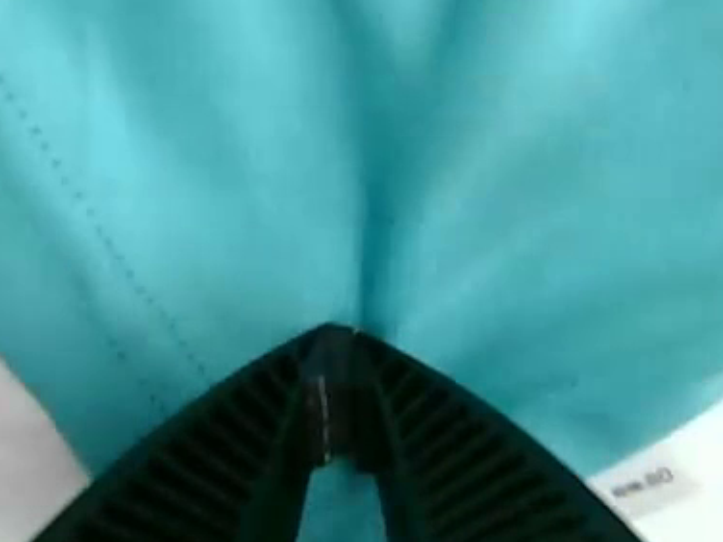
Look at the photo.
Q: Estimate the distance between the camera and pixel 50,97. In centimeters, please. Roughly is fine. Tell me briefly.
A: About 12 cm from the camera.
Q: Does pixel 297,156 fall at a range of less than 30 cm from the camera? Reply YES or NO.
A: YES
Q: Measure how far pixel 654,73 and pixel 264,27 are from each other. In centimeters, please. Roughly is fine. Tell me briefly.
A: 6 cm or so.
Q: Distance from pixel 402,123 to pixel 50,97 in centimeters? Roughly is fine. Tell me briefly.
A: 5 cm
